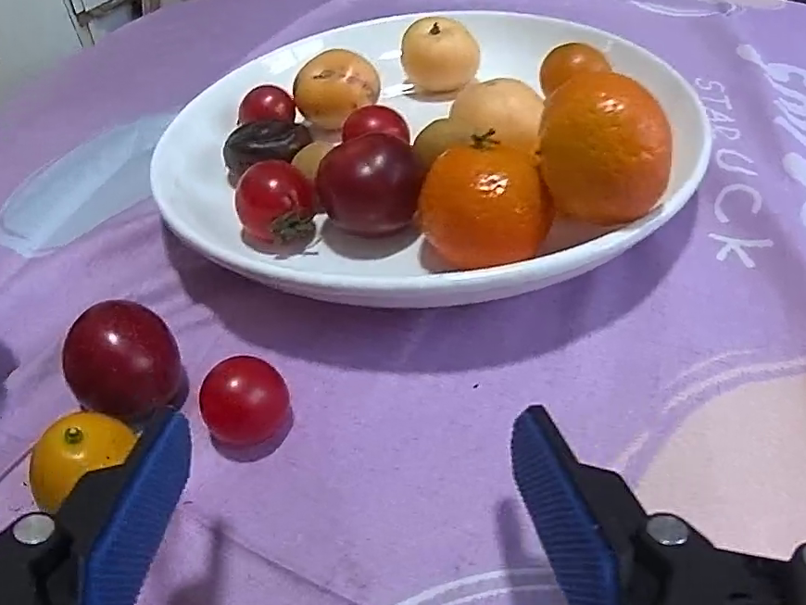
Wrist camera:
| distance between the dark red plum at (122, 359) and the purple cloth at (451, 497) (cm) | 11 |
| distance between the red cherry tomato at (245, 400) and the small yellow-orange fruit at (76, 456) (cm) | 5 |
| the red cherry tomato_width (cm) | 3 |
| closest between the red cherry tomato and the small yellow-orange fruit | small yellow-orange fruit |
| distance camera to the dark red plum (cm) | 17 |
